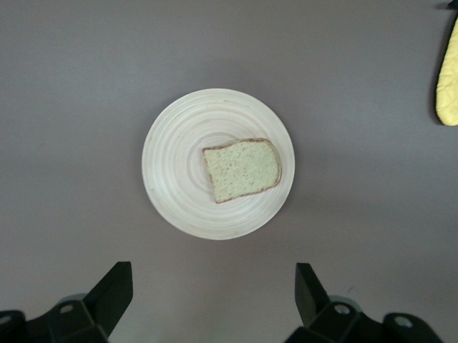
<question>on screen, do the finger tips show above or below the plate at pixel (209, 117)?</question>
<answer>Below.</answer>
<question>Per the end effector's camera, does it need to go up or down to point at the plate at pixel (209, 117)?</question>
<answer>Up.</answer>
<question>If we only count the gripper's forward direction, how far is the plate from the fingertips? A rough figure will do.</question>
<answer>408 mm.</answer>
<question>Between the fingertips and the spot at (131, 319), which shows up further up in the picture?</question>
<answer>The fingertips.</answer>
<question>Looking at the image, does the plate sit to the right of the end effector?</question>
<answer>No.</answer>
